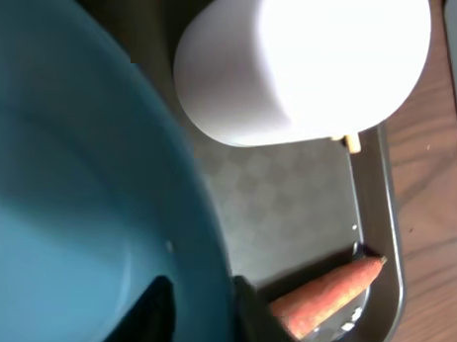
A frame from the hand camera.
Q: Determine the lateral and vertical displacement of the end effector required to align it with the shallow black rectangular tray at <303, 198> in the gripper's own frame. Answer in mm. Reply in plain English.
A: To line the gripper up with the shallow black rectangular tray at <303, 198> in its own frame, it should move 63 millimeters to the right and 20 millimeters down.
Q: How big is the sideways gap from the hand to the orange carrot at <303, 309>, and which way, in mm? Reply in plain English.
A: The lateral offset of the orange carrot at <303, 309> from the gripper fingertips is 60 millimeters to the right.
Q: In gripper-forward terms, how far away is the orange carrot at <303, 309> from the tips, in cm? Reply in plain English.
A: The remaining forward travel before the fingers are even with the orange carrot at <303, 309> is 5.6 centimeters.
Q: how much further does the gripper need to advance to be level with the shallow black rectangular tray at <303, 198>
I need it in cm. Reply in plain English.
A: Measured along the approach axis, the fingertips are short of the shallow black rectangular tray at <303, 198> by 9.2 centimeters.
